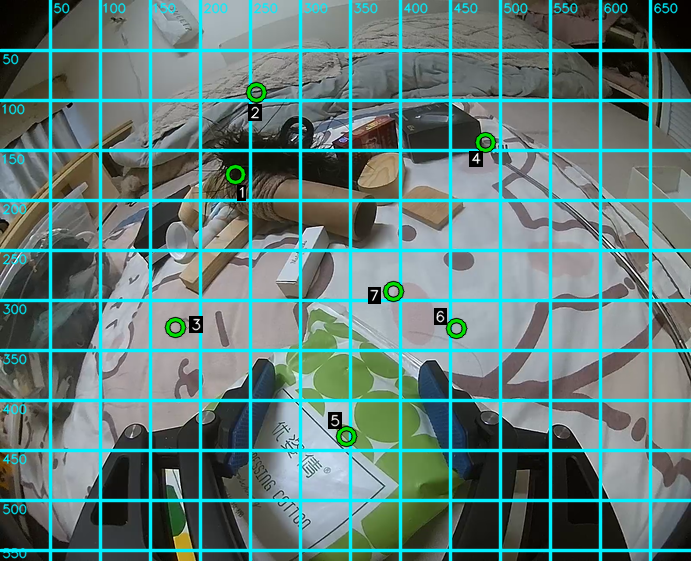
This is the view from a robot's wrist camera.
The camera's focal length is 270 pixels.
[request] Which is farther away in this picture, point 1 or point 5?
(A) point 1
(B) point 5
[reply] A
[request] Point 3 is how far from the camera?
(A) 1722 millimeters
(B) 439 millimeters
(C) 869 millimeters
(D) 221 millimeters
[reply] D
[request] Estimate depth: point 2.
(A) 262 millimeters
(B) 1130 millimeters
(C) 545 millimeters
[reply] C
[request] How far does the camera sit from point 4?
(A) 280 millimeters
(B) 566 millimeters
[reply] A
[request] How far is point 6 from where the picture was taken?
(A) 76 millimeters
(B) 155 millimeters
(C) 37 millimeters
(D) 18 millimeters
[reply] B
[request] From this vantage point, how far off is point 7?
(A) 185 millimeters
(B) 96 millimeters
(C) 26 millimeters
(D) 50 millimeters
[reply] A
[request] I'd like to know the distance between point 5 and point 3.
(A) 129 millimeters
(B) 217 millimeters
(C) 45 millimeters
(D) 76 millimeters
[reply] B
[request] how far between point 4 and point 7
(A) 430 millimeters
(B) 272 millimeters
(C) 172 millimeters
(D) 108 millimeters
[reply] B
